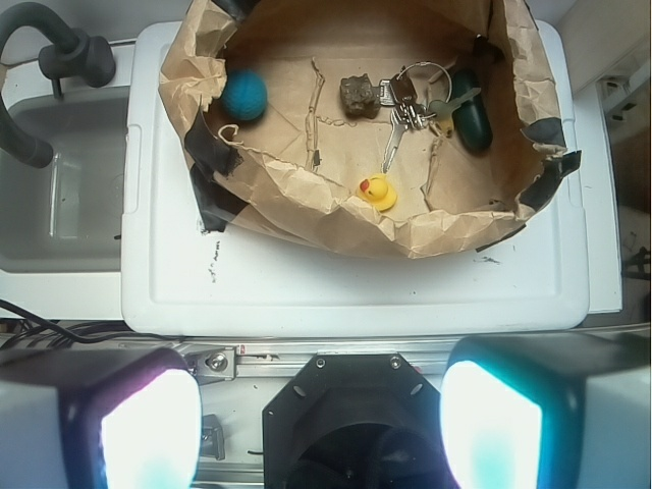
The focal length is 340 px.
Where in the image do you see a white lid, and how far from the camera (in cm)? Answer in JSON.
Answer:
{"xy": [346, 285], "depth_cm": 28.6}

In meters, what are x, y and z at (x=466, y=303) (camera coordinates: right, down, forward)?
(0.132, 0.045, 0.281)

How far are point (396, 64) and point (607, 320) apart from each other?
0.299 meters

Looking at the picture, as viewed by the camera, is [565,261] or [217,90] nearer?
[217,90]

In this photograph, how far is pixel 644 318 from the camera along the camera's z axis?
10.84 inches

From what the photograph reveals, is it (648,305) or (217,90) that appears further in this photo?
(648,305)

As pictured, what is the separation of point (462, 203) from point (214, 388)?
26.7 centimetres

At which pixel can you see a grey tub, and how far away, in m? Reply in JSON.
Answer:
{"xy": [61, 195], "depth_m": 0.347}

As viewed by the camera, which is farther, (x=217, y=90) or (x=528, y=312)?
(x=528, y=312)

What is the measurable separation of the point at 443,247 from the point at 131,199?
0.265 meters

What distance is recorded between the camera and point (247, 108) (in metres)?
0.271

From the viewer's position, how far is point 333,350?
0.928 feet

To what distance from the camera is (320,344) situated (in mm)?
284

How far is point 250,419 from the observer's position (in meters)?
0.282

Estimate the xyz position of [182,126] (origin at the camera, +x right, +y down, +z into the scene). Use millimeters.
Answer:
(-73, -71, 191)

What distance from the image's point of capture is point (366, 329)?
0.282m

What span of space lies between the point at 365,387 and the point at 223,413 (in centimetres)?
12.5

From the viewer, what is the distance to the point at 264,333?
0.938 feet

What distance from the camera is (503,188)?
276 millimetres
